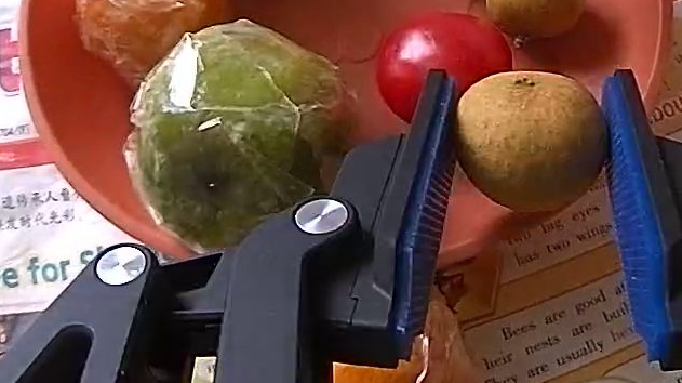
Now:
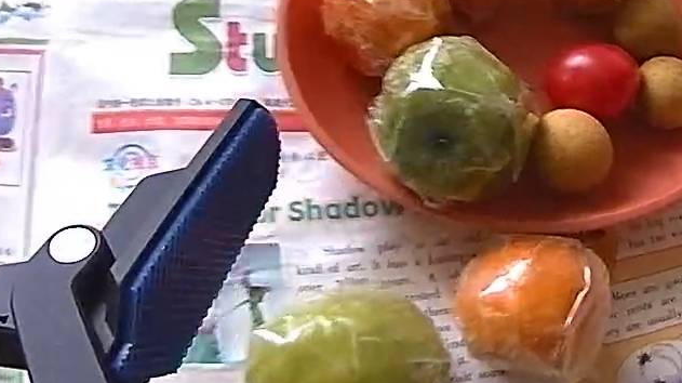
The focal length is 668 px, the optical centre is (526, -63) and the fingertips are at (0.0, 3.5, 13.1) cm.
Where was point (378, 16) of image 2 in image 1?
[127, 16]
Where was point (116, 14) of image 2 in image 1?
out of view
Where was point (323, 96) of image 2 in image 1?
[86, 125]
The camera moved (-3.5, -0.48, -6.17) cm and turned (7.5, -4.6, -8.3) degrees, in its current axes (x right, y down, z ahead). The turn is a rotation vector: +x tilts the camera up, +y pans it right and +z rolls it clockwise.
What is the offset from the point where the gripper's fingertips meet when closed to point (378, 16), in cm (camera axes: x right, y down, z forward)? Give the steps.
In image 1: (127, 16)
Lens distortion: too large to triangulate
Estimated depth: about 19.1 cm
Right of the camera = (x - centre x) * depth / focal length = (378 - 526) * 19.1 / 668 = -4.2 cm
Down from the camera = (y - centre y) * depth / focal length = (16 - (-63)) * 19.1 / 668 = 2.3 cm
From the fingertips = (right, down, depth) - fingertips = (-4.2, 2.3, 19.1) - (0.0, 3.5, 13.1) = (-4.2, -1.2, 6.0) cm
If I closed now, would that point be between the fingertips? no
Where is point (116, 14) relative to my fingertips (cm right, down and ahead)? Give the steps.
In image 1: out of view, so can't triangulate
Estimated depth: about 19.9 cm
Right of the camera: about -14.2 cm
Down from the camera: about 2.7 cm
From the fingertips = (right, down, depth) - fingertips = (-14.2, 2.7, 19.9) - (0.0, 3.5, 13.1) = (-14.2, -0.8, 6.8) cm
If I closed now, would that point be between the fingertips? no
